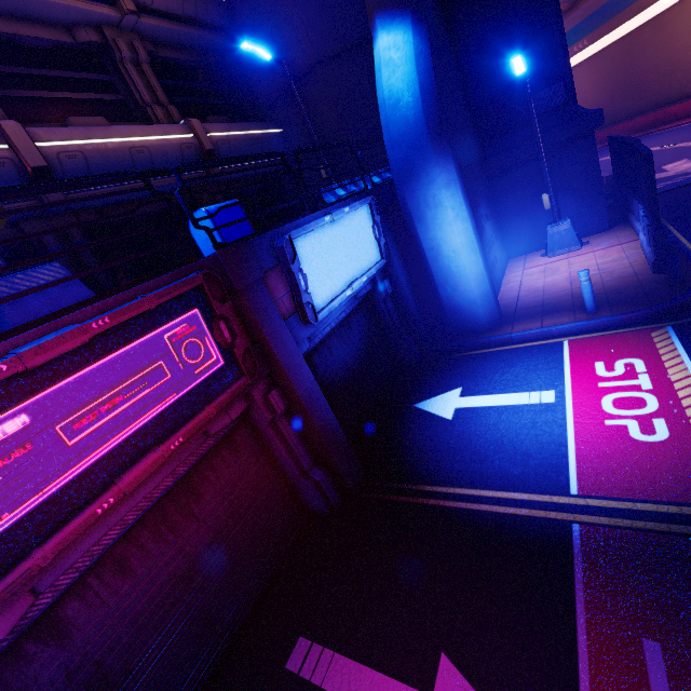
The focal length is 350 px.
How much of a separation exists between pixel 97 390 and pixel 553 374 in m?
7.69

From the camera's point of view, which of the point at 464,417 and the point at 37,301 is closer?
the point at 37,301

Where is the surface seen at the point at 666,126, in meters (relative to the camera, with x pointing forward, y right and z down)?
(26.88, 24.99, -17.01)

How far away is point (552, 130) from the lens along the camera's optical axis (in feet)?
38.1

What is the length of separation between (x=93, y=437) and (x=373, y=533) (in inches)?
167

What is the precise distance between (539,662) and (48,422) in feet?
16.8

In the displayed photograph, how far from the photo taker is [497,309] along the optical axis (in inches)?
376

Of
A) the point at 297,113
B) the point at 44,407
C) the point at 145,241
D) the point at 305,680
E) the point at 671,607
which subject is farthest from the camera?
the point at 297,113

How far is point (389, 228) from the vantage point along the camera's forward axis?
30.7 feet

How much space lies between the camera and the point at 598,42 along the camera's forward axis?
1217 inches

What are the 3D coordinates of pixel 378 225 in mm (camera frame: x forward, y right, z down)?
(8320, 793, -2899)

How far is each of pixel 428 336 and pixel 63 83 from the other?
12319mm

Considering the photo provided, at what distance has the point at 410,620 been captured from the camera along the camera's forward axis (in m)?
4.24

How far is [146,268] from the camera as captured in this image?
10.4 meters

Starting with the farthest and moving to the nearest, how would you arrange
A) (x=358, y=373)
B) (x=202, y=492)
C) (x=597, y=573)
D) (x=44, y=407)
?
(x=358, y=373), (x=202, y=492), (x=597, y=573), (x=44, y=407)

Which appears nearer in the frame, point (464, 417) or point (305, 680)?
point (305, 680)

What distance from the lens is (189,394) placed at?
13.3 ft

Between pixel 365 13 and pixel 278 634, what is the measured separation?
1806 centimetres

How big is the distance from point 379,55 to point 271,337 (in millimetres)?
8575

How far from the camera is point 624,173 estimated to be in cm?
1186

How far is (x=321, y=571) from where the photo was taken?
5.36 m

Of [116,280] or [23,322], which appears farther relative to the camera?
[116,280]

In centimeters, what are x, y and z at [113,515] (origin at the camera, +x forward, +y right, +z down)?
(399, -268, 196)
